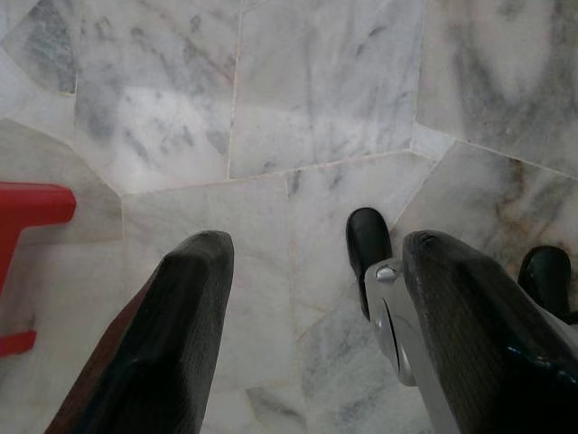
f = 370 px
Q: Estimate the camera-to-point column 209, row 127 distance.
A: The camera is 0.667m from point column 209, row 127.
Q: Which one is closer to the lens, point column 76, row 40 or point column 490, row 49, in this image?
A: Going with point column 490, row 49.
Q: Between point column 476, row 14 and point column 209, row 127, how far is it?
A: Roughly 0.495m in a straight line.
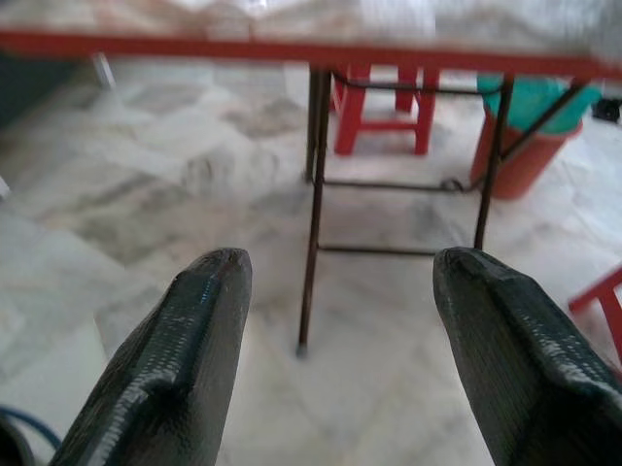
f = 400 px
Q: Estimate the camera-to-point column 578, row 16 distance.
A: The camera is 0.242m from point column 578, row 16.
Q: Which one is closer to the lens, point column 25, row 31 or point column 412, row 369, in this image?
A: Going with point column 25, row 31.
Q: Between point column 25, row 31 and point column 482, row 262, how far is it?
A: Roughly 0.322m in a straight line.
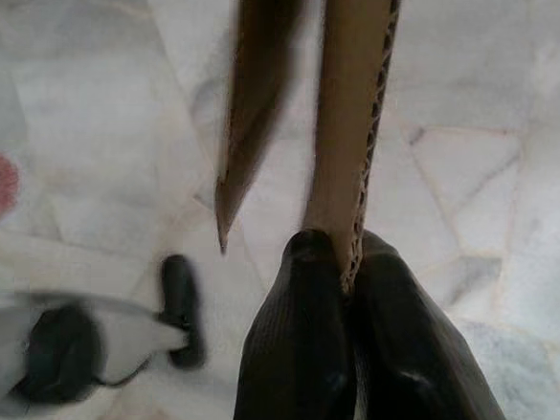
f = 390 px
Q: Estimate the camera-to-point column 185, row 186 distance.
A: The camera is 0.698m from point column 185, row 186.
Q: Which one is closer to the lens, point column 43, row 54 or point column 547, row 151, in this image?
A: Going with point column 547, row 151.
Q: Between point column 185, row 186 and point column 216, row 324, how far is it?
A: Roughly 0.253m in a straight line.
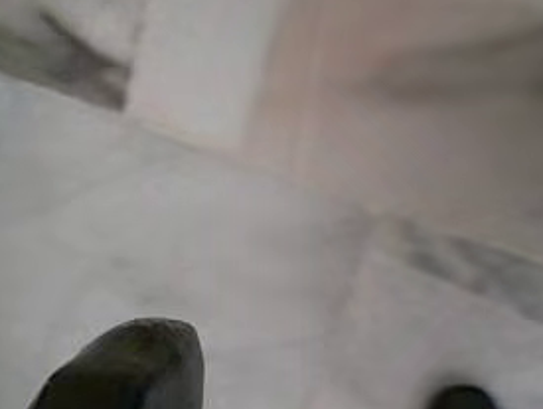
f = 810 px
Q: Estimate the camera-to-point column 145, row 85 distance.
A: The camera is 0.689m from point column 145, row 85.
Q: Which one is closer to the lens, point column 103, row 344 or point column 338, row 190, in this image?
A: Going with point column 103, row 344.
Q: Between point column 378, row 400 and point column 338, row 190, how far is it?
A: Roughly 0.172m in a straight line.
